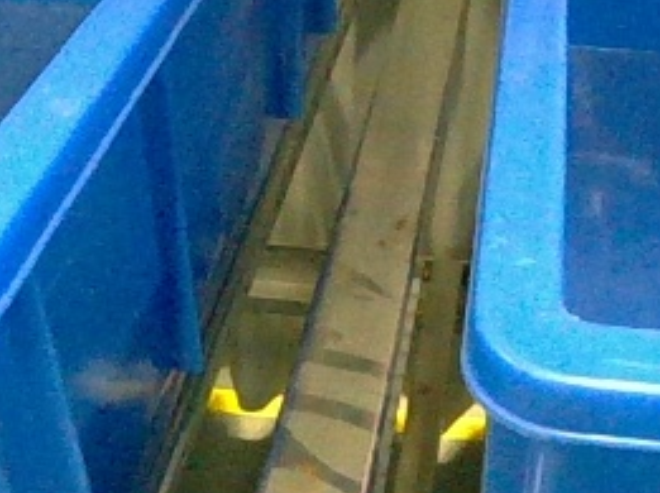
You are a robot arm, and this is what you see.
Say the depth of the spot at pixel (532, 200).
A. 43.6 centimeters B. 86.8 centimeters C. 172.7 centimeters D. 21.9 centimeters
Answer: D.
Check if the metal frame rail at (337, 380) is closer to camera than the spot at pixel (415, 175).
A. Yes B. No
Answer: A.
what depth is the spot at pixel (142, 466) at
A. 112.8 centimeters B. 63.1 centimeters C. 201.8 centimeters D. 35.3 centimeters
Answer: D.
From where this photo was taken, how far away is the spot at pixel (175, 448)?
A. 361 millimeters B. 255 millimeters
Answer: A.
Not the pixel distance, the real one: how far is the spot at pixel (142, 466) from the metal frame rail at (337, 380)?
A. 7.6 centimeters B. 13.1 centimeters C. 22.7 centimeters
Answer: A.
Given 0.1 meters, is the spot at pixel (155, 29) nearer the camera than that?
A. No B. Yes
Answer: A.
